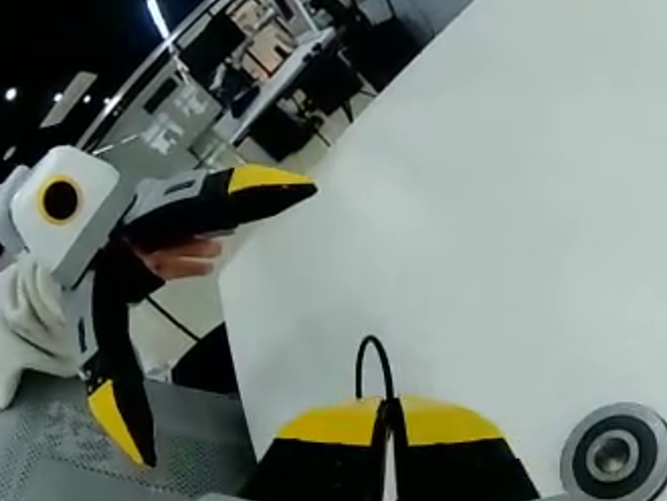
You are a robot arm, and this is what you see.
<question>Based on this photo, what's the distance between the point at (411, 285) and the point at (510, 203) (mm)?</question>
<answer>Around 86mm</answer>
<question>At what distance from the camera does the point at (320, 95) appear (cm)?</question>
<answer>Around 367.3cm</answer>
